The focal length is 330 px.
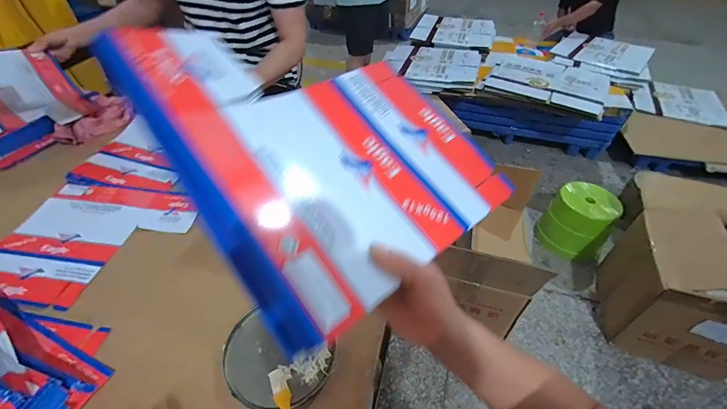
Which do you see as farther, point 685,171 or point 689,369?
point 685,171

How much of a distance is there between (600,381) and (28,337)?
1562 mm

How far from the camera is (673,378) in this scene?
114.7cm

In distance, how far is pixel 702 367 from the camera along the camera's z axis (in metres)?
1.143

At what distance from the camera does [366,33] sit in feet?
6.829

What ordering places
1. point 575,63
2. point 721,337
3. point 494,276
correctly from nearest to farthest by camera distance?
point 494,276, point 721,337, point 575,63

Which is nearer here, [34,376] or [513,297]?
[34,376]

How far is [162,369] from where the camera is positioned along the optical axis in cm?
49.5

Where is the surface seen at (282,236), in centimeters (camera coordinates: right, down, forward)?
(-6.4, 2.6, 26.2)

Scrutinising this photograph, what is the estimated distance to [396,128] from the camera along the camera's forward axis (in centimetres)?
38.7

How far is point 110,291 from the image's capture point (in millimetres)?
588

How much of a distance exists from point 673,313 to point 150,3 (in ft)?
6.112

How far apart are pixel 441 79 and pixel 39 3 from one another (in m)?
2.158

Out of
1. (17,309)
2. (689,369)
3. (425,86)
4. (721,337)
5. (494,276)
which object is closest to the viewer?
(17,309)

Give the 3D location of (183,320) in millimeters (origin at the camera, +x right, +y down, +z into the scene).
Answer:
(-294, 189, 542)

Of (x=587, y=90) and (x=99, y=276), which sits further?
(x=587, y=90)

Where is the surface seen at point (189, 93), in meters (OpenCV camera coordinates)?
(-0.161, -0.103, 0.307)

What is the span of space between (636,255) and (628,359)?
1.346 ft

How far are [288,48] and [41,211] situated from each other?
71.2 centimetres

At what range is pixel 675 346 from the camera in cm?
113.6

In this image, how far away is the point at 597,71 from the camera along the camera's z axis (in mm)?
1994

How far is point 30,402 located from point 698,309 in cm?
154.2

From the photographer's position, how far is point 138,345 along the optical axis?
1.703 ft
